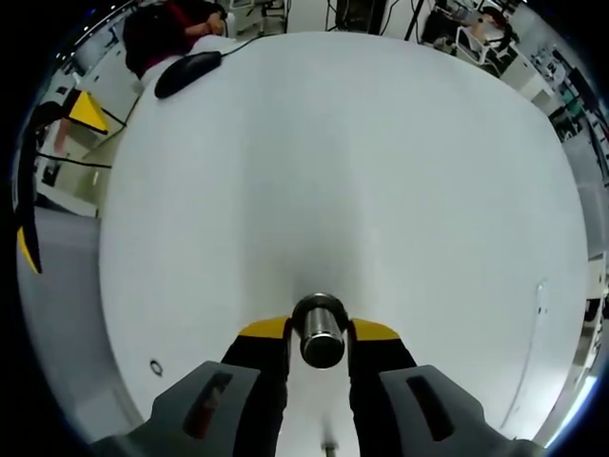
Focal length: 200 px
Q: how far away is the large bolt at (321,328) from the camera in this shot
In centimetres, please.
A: The camera is separated from the large bolt at (321,328) by 8.0 cm.
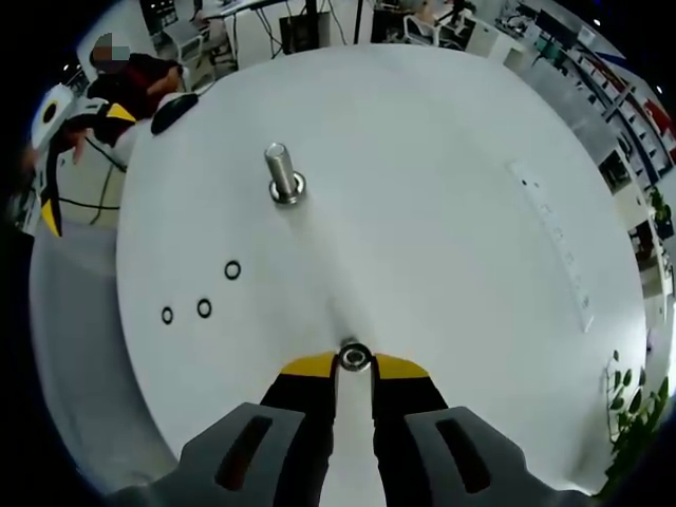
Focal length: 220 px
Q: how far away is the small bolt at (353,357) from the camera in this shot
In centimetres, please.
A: The camera is separated from the small bolt at (353,357) by 11.7 cm.
